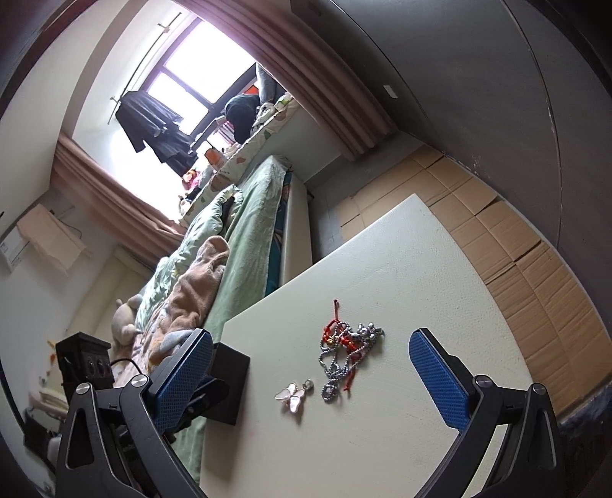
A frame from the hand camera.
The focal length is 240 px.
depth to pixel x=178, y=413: 66 mm
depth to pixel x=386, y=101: 1150 mm
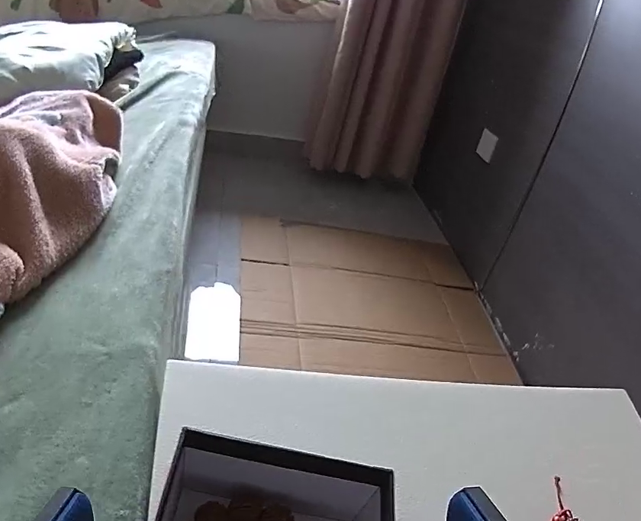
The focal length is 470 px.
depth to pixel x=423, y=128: 1663 mm
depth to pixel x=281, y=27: 1492 mm
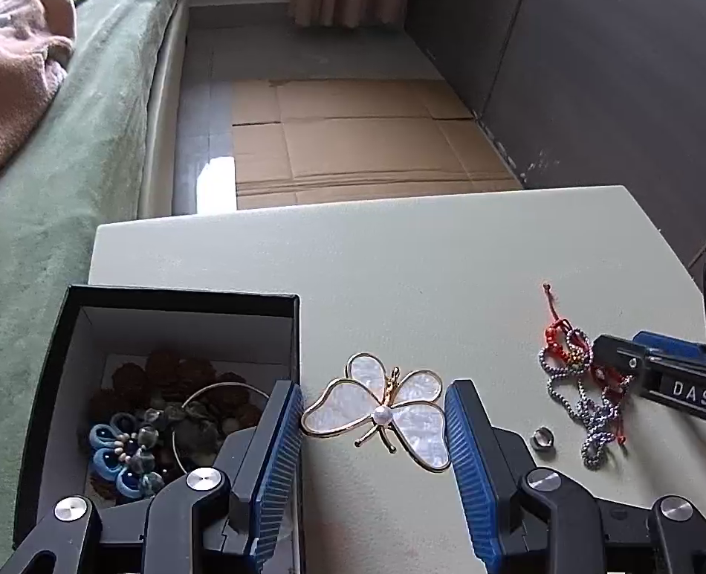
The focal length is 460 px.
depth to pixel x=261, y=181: 960 mm
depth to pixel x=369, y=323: 252 mm
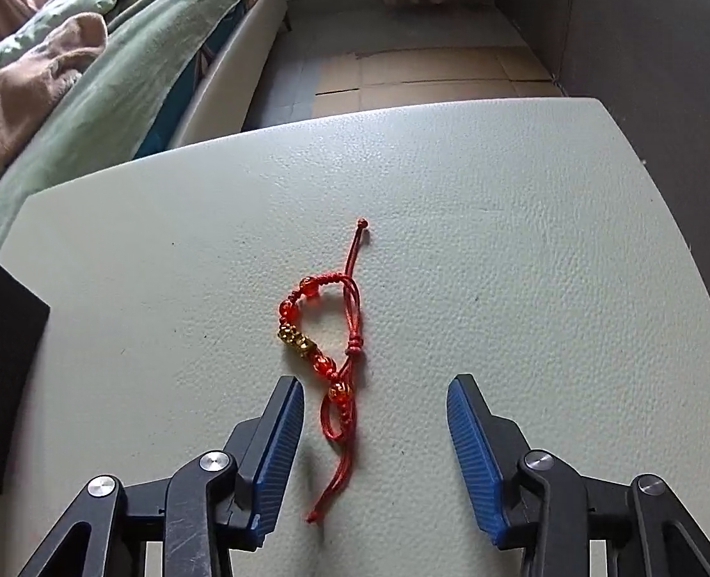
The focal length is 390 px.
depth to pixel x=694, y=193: 432 mm
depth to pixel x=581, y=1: 613 mm
